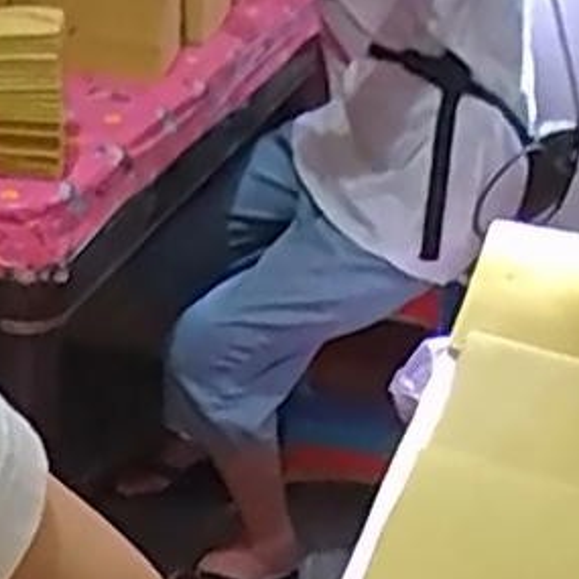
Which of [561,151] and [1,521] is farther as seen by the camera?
[561,151]

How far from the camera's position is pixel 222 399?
5.613 ft

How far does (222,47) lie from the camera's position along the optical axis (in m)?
1.802

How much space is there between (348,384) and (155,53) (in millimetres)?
643

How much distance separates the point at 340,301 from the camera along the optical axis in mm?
1758

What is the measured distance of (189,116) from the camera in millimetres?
1578

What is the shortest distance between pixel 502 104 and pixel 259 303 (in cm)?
42.2

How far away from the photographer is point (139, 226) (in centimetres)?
152.2

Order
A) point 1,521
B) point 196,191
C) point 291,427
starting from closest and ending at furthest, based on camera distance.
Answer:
point 1,521, point 196,191, point 291,427

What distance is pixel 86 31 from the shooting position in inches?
65.27

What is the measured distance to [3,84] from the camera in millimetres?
1288

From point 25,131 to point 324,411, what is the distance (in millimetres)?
915

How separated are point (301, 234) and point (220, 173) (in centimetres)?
15.0

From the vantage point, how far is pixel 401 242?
5.655 ft

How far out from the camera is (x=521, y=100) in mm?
1753

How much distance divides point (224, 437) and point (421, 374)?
1.275 ft

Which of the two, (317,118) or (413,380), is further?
(317,118)

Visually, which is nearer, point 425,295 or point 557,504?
point 557,504

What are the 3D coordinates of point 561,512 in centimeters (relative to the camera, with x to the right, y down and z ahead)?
(12.4, 10.3, 58.8)

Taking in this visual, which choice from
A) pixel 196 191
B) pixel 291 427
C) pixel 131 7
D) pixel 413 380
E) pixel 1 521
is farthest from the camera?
pixel 291 427

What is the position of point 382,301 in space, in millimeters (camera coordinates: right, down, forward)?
(126, 18, 1745)

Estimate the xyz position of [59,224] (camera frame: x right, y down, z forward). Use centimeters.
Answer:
(-24.1, -6.8, 130.5)

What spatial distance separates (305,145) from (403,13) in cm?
26.6
